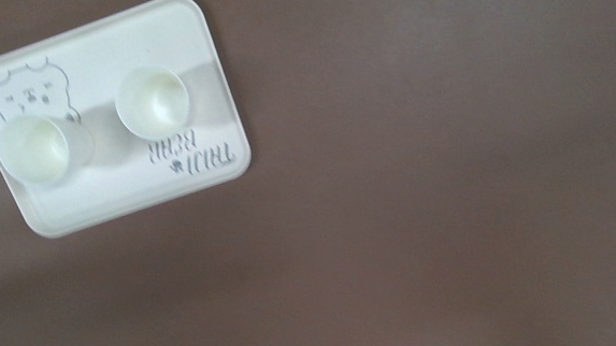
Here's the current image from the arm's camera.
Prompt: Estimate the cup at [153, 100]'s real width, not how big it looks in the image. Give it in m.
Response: I'd put it at 0.085 m.

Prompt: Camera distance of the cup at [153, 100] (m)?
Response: The cup at [153, 100] sits about 0.508 m away.

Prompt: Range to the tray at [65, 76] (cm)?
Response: Around 50.2 cm.

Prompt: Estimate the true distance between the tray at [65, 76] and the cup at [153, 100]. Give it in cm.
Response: Straight line: 11.0 cm.

